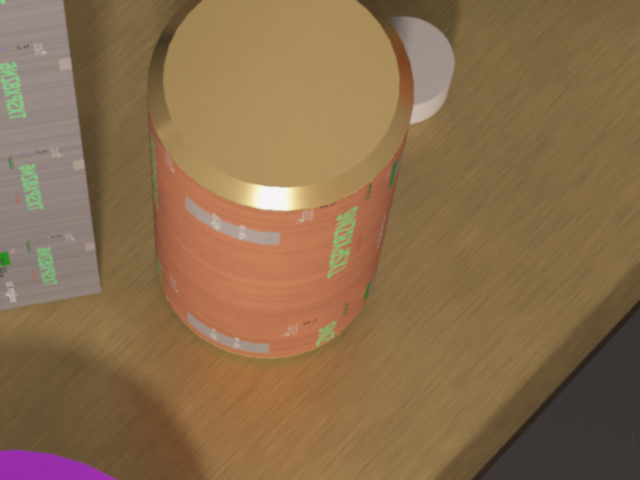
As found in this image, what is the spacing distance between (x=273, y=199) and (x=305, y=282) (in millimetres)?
55

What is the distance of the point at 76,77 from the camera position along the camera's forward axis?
2.085 ft

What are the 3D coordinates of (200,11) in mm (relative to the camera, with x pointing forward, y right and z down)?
(509, -30, -57)

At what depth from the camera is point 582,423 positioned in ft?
1.938

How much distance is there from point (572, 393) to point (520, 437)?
2.1cm

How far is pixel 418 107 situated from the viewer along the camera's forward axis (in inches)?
24.62

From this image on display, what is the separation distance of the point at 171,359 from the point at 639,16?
0.187m

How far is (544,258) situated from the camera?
2.040 ft

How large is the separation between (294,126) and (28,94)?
0.065 metres

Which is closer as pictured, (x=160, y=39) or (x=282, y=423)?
(x=160, y=39)

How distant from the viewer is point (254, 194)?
1.621 ft

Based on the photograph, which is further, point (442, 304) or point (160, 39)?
point (442, 304)

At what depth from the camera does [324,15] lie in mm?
511

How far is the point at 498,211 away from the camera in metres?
0.627

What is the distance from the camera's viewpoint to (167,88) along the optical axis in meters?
0.501

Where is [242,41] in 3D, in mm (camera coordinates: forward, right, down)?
(507, -19, -49)

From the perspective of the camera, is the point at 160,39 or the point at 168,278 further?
the point at 168,278
